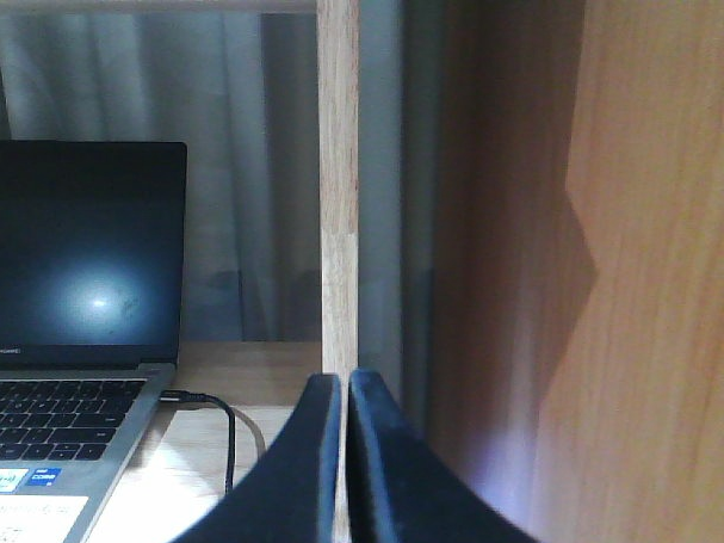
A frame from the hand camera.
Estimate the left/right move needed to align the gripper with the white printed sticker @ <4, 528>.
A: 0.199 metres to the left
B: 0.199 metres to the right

A

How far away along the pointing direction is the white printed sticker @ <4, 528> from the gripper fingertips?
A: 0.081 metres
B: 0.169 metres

B

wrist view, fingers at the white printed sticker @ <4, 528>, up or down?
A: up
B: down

B

